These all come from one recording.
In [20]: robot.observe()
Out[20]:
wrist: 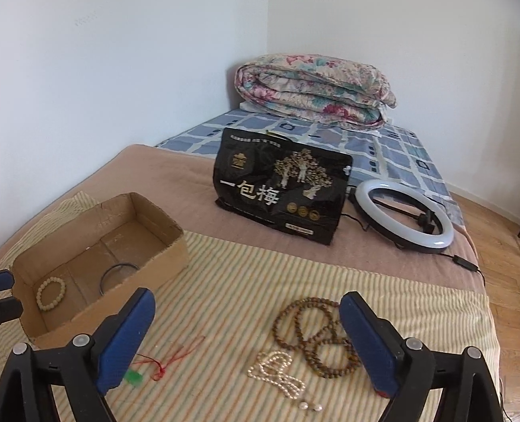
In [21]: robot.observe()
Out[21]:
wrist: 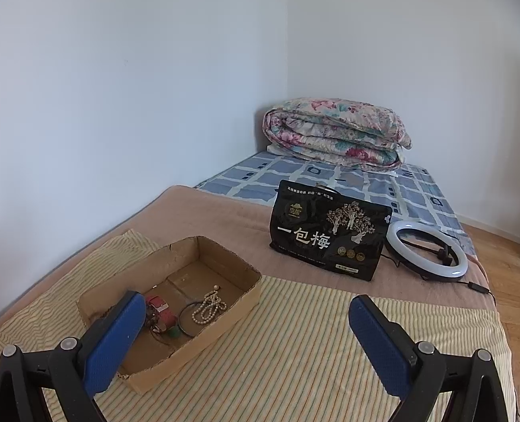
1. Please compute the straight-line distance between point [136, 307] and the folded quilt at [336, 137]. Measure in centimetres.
118.1
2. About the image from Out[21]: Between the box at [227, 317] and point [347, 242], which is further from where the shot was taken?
point [347, 242]
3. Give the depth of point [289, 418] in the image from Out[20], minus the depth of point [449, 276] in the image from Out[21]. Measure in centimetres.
-22.3
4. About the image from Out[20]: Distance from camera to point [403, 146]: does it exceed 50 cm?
yes
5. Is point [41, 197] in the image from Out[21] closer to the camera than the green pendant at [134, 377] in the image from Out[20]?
no
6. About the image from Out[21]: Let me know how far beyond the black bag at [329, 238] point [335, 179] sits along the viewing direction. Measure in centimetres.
49.9
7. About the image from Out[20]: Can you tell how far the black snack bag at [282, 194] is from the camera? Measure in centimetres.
40.6
